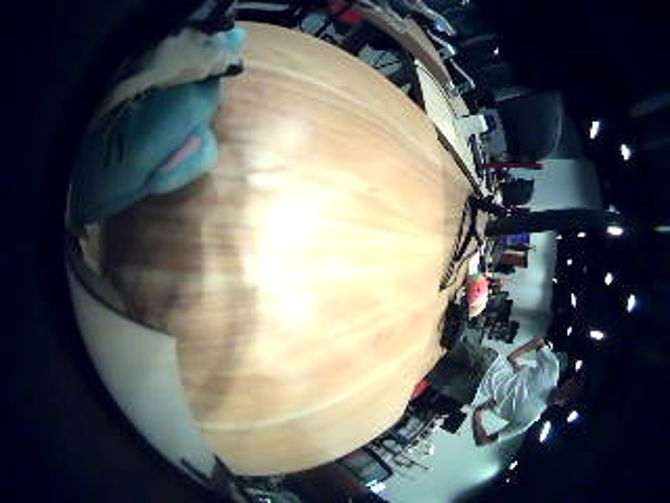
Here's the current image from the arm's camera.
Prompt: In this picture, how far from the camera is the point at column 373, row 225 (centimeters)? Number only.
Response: 15

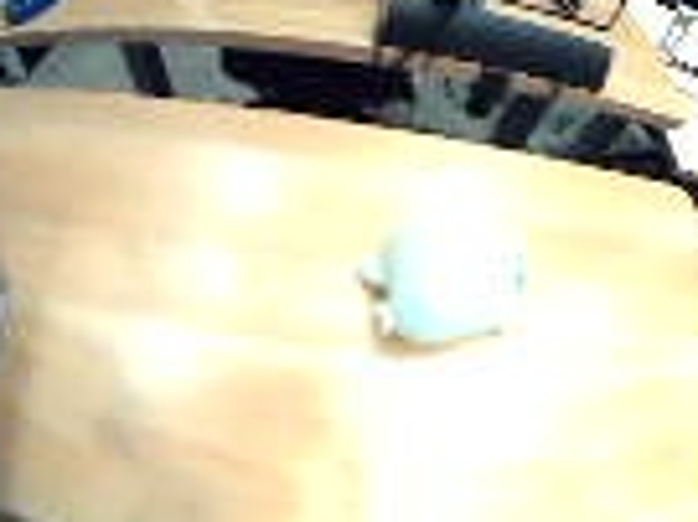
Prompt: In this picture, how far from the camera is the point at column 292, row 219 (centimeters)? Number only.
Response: 40

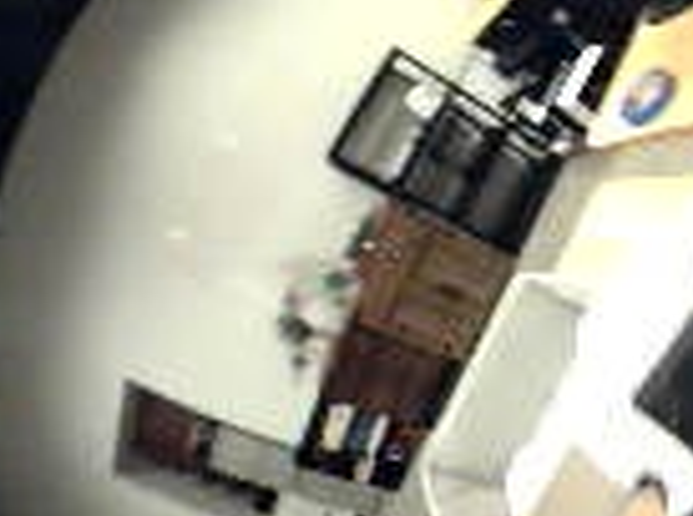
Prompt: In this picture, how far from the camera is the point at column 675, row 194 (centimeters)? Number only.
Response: 43

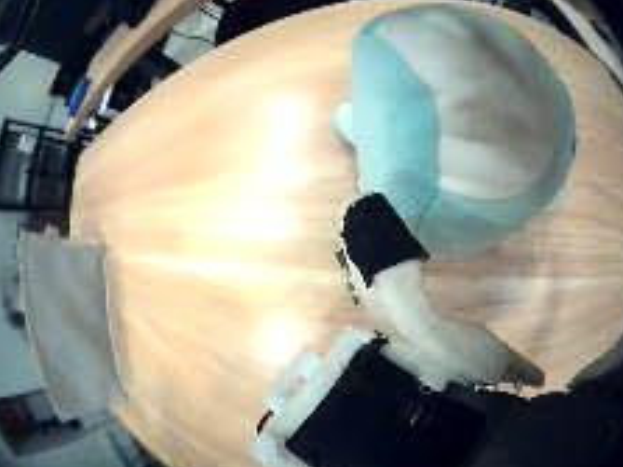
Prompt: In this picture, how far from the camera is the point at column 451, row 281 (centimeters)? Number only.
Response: 12

